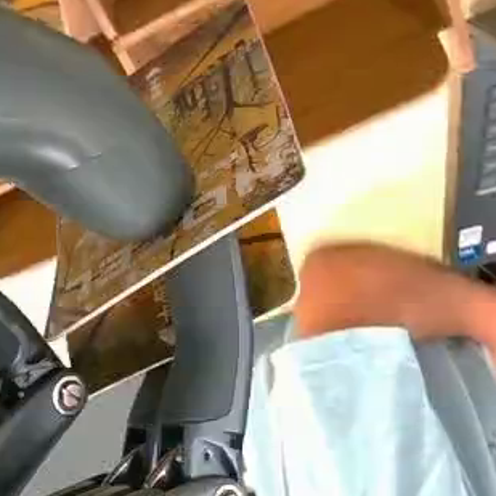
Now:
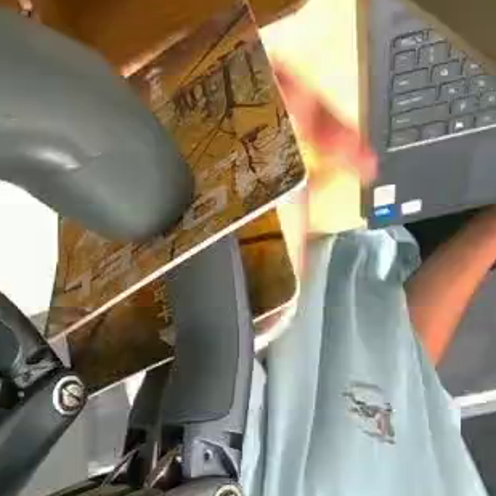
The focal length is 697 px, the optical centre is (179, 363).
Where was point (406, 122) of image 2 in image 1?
out of view
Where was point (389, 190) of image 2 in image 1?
[475, 231]
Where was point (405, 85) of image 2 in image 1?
out of view
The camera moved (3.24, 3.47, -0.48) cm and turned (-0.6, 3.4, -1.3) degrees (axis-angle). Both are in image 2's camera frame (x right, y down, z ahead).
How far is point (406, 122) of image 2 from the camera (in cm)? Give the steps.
Same point in image 1: out of view, so can't triangulate
Depth ≈ 49.4 cm
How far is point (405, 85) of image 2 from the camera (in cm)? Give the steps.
Same point in image 1: out of view, so can't triangulate
Depth ≈ 46.1 cm
